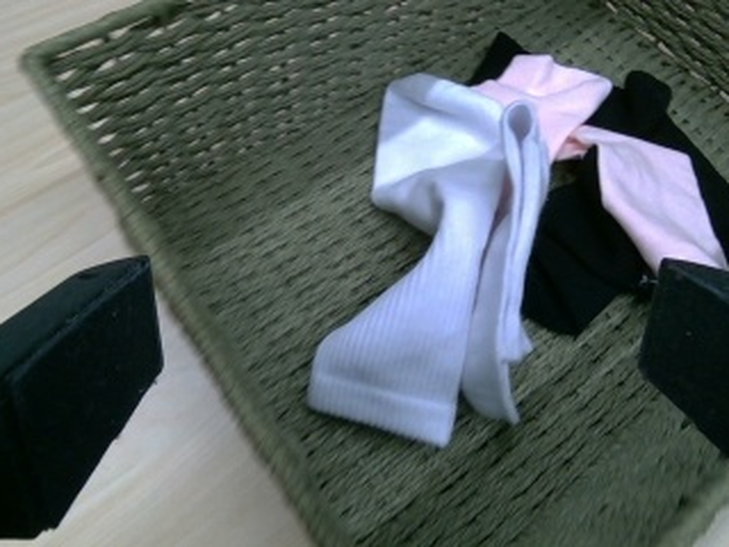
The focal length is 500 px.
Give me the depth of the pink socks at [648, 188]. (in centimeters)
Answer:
28.3 centimeters
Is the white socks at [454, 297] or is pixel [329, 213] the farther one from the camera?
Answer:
pixel [329, 213]
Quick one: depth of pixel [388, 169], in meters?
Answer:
0.302 meters
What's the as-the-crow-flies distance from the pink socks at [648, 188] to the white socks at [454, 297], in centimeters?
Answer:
14.9 centimeters
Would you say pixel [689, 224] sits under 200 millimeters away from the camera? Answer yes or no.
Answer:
no
